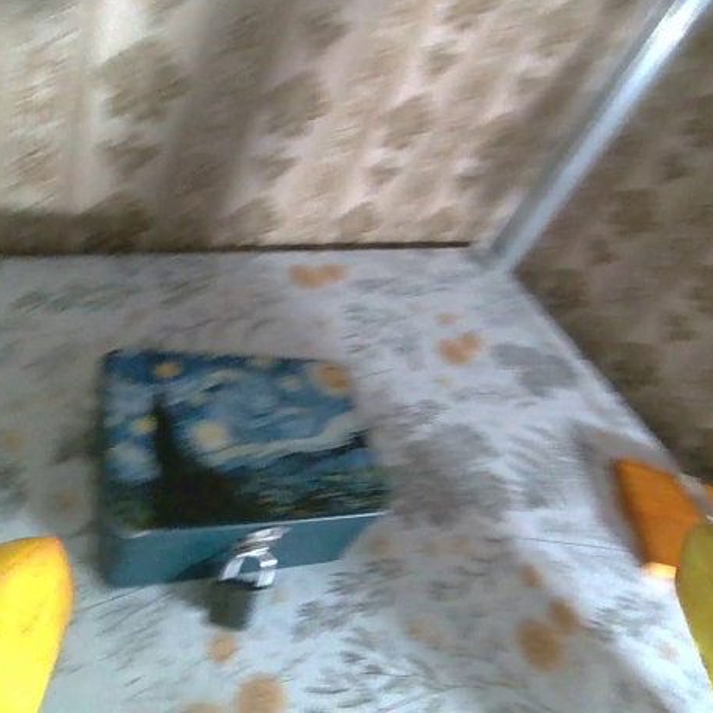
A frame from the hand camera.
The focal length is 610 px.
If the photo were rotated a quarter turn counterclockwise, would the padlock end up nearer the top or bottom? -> bottom
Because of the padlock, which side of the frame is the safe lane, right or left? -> right
